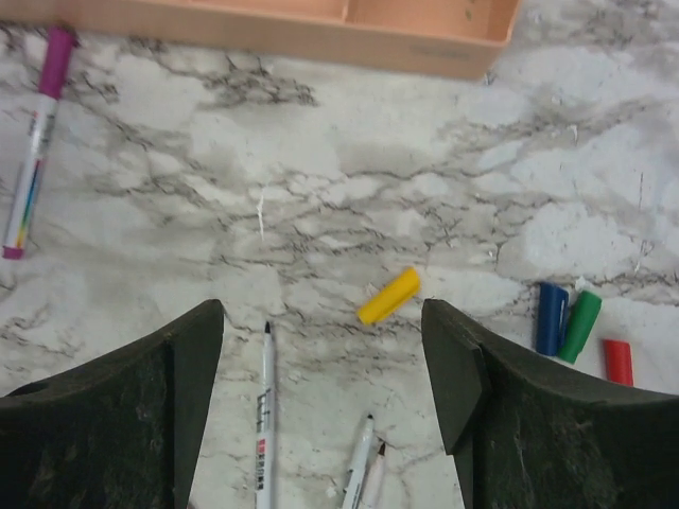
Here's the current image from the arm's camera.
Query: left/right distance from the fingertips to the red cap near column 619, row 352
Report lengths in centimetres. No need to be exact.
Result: 17 centimetres right, more or less.
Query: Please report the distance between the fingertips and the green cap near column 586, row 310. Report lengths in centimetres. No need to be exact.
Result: 17 centimetres away.
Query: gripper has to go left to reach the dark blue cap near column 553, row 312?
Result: no
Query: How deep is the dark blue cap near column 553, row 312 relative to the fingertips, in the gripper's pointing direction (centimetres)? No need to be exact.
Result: 4 centimetres.
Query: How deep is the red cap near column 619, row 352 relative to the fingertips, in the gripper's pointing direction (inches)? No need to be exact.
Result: 1 inch from the fingertips.
